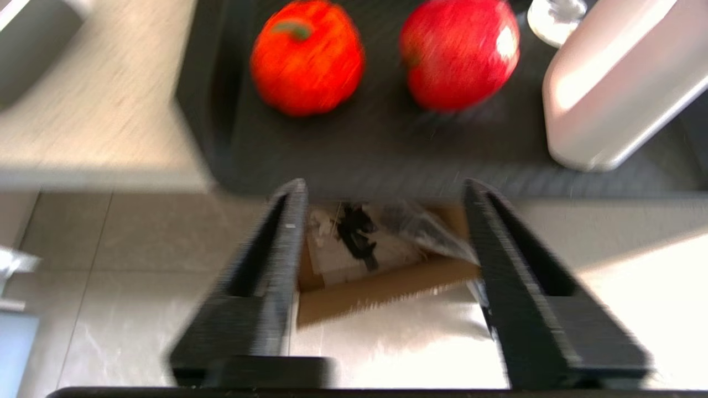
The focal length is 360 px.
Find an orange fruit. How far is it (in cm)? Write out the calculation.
Position in the image: (307, 55)
Endpoints: (250, 67), (362, 47)
Span in pixels = sqrt((362 - 250)^2 + (67 - 47)^2) = 114 px
Actual span: about 8.6 cm
Distance = focal length * actual span / span in pixels = 360 * 8.6 / 114 = 27.2 cm
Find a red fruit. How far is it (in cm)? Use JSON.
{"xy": [459, 53], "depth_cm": 23.6}
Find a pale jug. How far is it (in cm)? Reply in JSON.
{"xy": [614, 89], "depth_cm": 21.5}
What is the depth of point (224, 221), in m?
1.170
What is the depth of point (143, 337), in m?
1.010
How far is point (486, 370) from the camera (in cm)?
102.7
